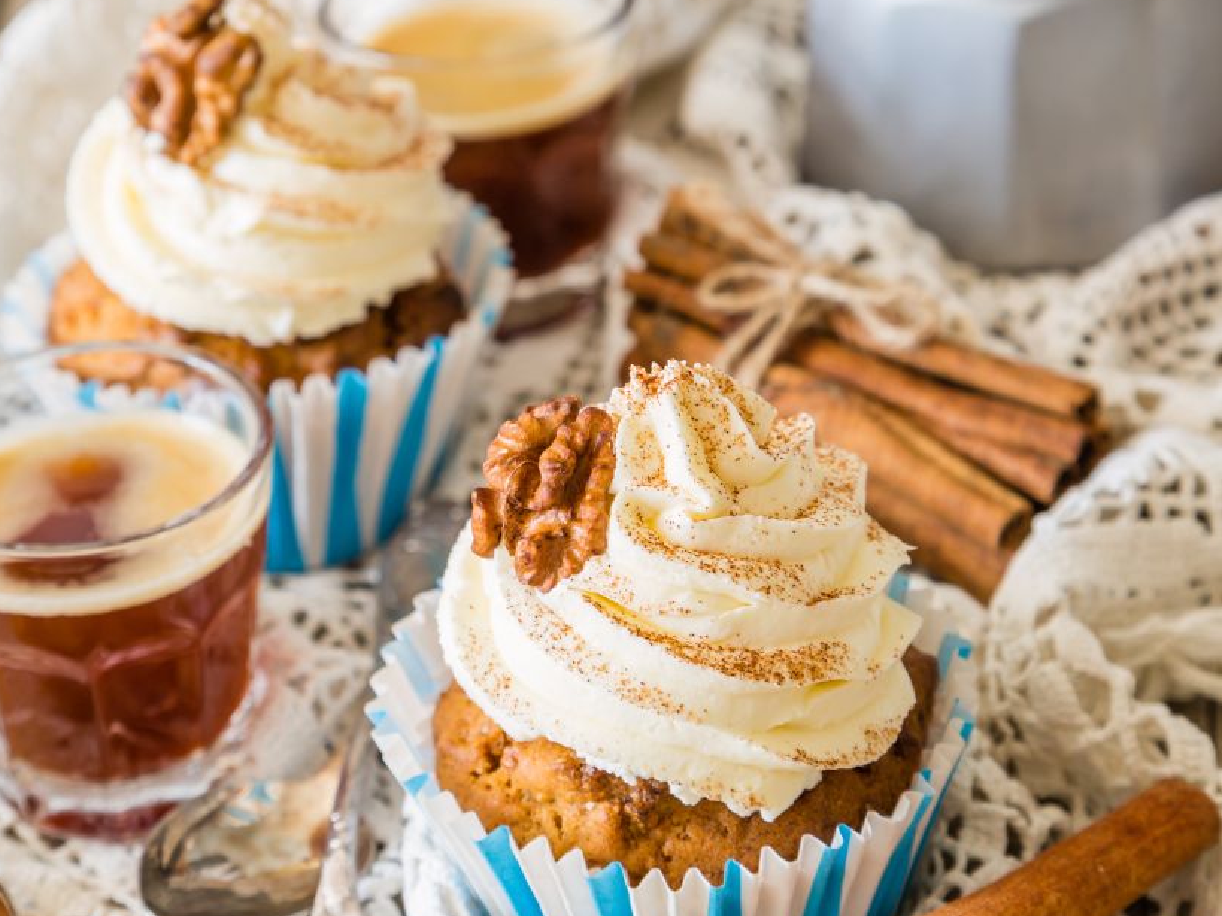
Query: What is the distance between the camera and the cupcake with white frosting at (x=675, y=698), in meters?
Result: 0.45 m
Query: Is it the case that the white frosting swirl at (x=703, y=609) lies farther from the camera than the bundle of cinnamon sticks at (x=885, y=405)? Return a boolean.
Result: false
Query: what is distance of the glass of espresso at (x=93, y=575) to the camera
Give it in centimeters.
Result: 49 cm
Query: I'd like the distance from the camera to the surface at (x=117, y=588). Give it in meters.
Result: 0.49 m
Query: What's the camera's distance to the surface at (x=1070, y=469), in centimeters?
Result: 53 cm
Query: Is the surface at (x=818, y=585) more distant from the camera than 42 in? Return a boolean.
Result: false
